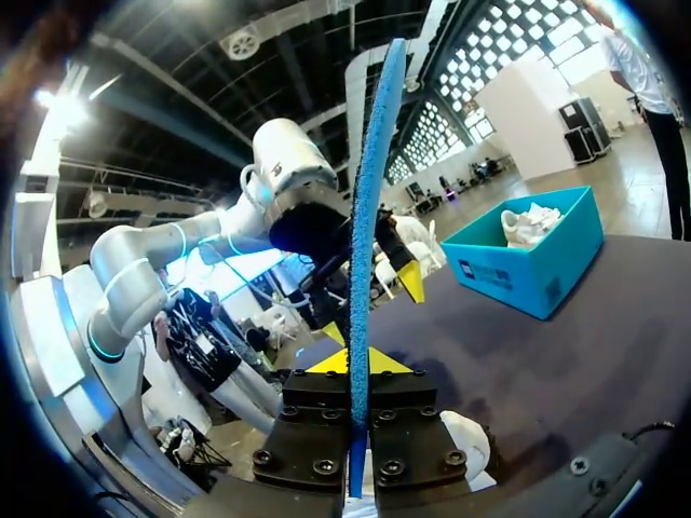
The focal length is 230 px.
- Compute the depth of the insole @ [367, 216] in camera coordinates. I need it in cm. A rough figure will do. Digits only.
= 7
- What's the z-distance of the shoe @ [466, 437] from the camera in cm? A rough figure will do. Digits only.
= 14
- distance from camera to point [486, 142] in cm? A rough figure will do. Digits only.
= 565
- Looking at this photo, what's the depth of point [450, 132] in cm? A rough figure will do. Digits only.
= 628
- In three-dimensional space, how far apart are the insole @ [367, 216] and the shoe @ [466, 437] in cm? A rough figure will do. Digits only.
= 21
- Which is nearer in depth, point [199, 334] or point [202, 172]?
= point [199, 334]
- How far does point [482, 124] sit from point [199, 334] in cm? A rough figure will do. Digits only.
= 774
